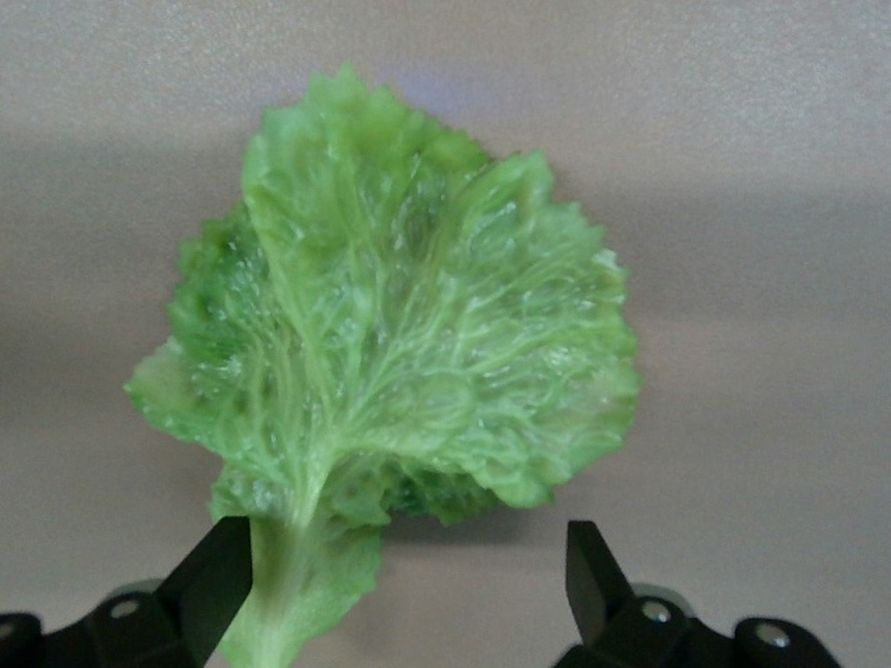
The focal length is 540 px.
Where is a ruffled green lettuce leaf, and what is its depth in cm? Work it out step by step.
Pixel: (396, 369)
Edges: (191, 442), (567, 203)
Size in the image = sqrt((567 - 191)**2 + (442 - 203)**2) = 446 px
Real size ~ 10.9 cm
Depth = focal length * real size / size in the image = 540 * 10.9 / 446 = 13.2 cm
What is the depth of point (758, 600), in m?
0.180
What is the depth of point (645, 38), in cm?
12.0
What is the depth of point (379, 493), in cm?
14.7
